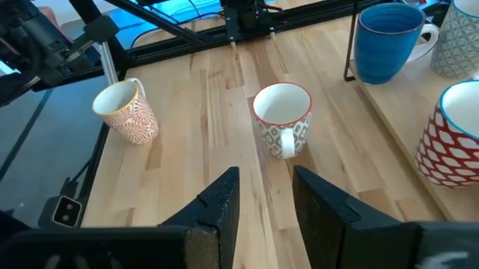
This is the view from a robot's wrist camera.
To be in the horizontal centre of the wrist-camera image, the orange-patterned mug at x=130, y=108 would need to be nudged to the right.
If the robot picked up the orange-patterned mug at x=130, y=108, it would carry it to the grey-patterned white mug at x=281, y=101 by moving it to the right in the frame.
